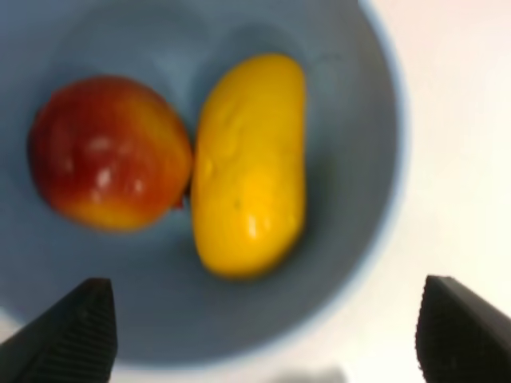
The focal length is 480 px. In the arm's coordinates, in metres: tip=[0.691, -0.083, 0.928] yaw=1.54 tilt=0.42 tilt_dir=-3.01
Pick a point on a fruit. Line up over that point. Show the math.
Fruit: pixel (249, 167)
Going straight down, the gripper lands at: (270, 259)
Offset right in the image: about -0.009 m
Offset up in the image: about 0.043 m
Image right, in the arm's axes = (cos(yaw), sin(yaw)) = (cos(1.54), sin(1.54)) = (0.031, 1.000)
Image up, in the arm's axes = (-sin(yaw), cos(yaw)) = (-1.000, 0.031)
Move = offset right * image right + offset up * image up = -0.009 * (0.031, 1.000) + 0.043 * (-1.000, 0.031) = (-0.043, -0.008) m
Goal = tip + move = (0.691, -0.083) + (-0.043, -0.008) = (0.648, -0.091) m
Distance to move = sqrt((-0.043)^2 + (-0.008)^2) = 0.044 m
Lined up before the move (within 0.02 m)? 0.044 >= 0.02, so no
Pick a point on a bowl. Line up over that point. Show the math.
Bowl: pixel (184, 317)
Going straight down, the gripper lands at: (270, 259)
Offset right in the image: about -0.039 m
Offset up in the image: about -0.025 m
Image right, in the arm's axes = (cos(yaw), sin(yaw)) = (cos(1.54), sin(1.54)) = (0.031, 1.000)
Image up, in the arm's axes = (-sin(yaw), cos(yaw)) = (-1.000, 0.031)
Move = offset right * image right + offset up * image up = -0.039 * (0.031, 1.000) + (-0.025) * (-1.000, 0.031) = (0.024, -0.040) m
Goal = tip + move = (0.691, -0.083) + (0.024, -0.040) = (0.715, -0.123) m
Distance to move = sqrt(0.024^2 + (-0.040)^2) = 0.047 m
Lined up before the move (within 0.02 m)? 0.047 >= 0.02, so no
